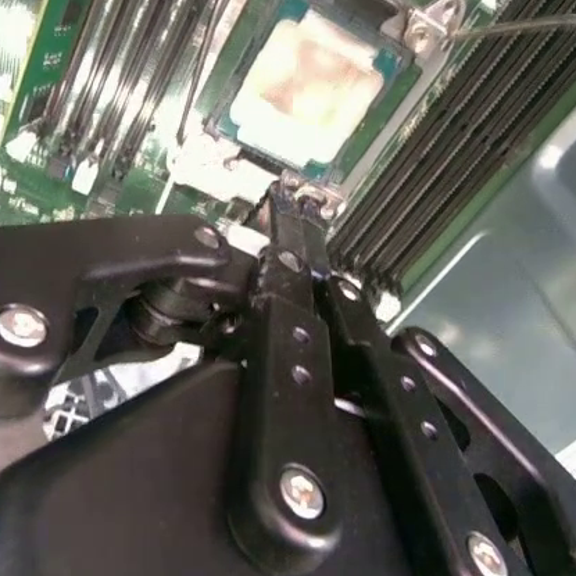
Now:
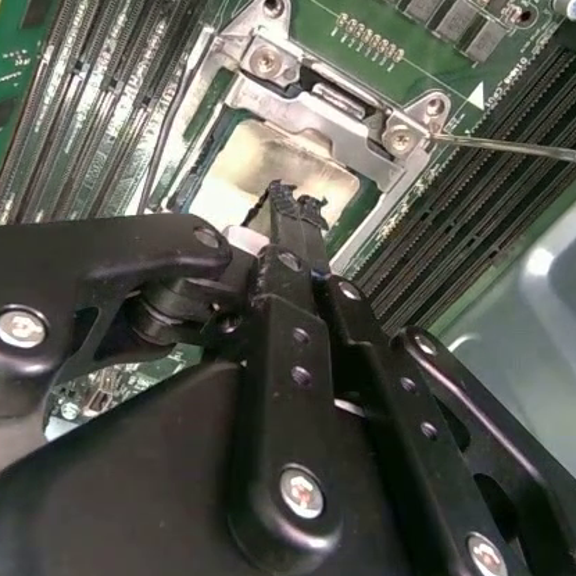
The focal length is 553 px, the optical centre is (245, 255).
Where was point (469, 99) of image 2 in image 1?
[483, 0]
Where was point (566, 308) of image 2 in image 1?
[573, 193]
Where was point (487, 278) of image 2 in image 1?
[501, 176]
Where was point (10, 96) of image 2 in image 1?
out of view
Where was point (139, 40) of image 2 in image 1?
out of view
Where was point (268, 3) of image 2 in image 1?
out of view
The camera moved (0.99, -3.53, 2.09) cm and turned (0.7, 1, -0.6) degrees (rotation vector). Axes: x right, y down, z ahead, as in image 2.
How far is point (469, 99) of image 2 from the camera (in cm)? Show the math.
Match in image 1: (483, 0)
Lens distortion: small
Without the rotation = (483, 0) rotated by (-0.7, -1, 0.6) degrees = (473, 12)
Disparity in y = 12 - 99 = -87 px
Pixels from centre = 12 - 255 = -243 px
Depth = (focal length × move down - pixels from centre × move ahead) / disparity = (553 × (-3.53) - (-243) × 2.09) / (-87) = (-1952.09 - (-507.87)) / (-87) = -1444.22 / (-87) = 16.6 cm
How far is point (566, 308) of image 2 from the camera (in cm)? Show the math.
Match in image 1: (573, 193)
Lens distortion: small
Without the rotation = (573, 193) rotated by (-0.7, -1, 0.6) degrees = (560, 204)
Disparity in y = 204 - 308 = -104 px
Pixels from centre = 204 - 255 = -51 px
Depth = (focal length × move down - pixels from centre × move ahead) / disparity = (553 × (-3.53) - (-51) × 2.09) / (-104) = (-1952.09 - (-106.59)) / (-104) = -1845.5 / (-104) = 17.7 cm
